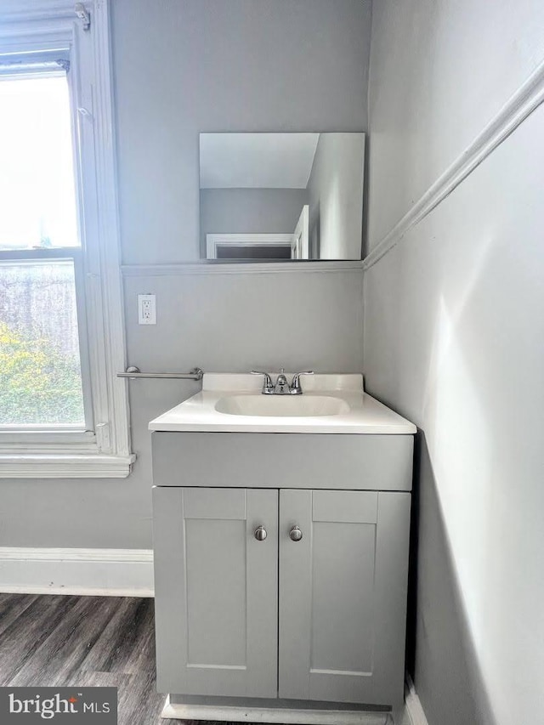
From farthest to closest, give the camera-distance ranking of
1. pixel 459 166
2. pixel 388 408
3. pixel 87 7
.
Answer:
pixel 87 7
pixel 388 408
pixel 459 166

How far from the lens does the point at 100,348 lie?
139cm

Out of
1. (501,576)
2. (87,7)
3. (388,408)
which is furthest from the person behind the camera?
(87,7)

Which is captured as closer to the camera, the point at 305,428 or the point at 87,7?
the point at 305,428

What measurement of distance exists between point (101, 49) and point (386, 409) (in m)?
1.68

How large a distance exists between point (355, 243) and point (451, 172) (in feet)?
2.25

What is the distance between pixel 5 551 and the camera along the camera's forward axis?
1434mm

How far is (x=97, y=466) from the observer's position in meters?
1.39

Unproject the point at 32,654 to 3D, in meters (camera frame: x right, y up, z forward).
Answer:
(-0.78, -0.96, 1.10)

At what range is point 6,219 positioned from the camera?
4.61 ft

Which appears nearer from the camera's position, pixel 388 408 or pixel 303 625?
pixel 303 625

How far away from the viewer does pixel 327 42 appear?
1.29 meters

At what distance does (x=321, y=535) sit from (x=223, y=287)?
0.97 m

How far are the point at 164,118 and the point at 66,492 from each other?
5.17 ft

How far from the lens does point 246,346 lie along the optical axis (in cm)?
139

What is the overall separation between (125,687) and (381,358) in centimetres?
127

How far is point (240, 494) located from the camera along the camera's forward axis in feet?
2.72

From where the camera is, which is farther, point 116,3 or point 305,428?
point 116,3

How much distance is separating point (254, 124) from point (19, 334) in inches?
50.7

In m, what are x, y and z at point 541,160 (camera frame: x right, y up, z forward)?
(0.34, 0.26, 0.43)

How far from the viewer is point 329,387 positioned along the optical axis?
53.1 inches

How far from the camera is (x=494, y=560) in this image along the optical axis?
1.77 feet

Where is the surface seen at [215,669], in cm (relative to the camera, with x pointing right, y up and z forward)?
(-14, -78, 86)
